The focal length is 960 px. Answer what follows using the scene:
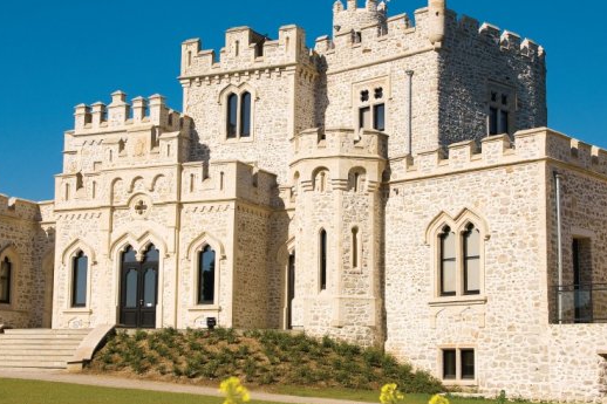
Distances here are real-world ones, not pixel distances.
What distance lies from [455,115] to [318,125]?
5635mm

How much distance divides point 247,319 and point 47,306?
974 cm

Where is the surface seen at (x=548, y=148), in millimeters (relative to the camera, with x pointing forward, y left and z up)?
(25945, -6617, 1454)

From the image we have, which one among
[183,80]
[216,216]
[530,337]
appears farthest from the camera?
[183,80]

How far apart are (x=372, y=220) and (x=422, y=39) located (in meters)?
8.25

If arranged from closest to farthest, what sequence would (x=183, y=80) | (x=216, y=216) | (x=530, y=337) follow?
(x=530, y=337) → (x=216, y=216) → (x=183, y=80)

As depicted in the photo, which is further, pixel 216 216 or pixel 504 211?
pixel 216 216

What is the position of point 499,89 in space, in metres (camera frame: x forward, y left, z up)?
(36.67, -7.48, 4.29)

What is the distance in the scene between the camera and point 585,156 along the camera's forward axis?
27.4 meters

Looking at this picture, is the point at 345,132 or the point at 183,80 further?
the point at 183,80

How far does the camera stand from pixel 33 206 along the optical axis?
38412 millimetres

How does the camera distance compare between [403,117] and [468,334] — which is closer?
[468,334]

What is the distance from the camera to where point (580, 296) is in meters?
25.7

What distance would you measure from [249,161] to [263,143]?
0.88 metres

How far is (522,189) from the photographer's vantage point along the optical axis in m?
26.4

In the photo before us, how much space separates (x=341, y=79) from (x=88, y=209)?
1085 centimetres

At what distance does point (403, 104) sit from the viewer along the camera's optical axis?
3491 centimetres

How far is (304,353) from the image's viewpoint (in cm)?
2737

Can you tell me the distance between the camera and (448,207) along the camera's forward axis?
92.6 feet

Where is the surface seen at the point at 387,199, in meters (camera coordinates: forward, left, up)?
(30.16, -2.63, 0.07)

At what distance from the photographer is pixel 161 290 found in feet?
108

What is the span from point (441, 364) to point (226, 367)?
647cm

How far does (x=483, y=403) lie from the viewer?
22612 mm
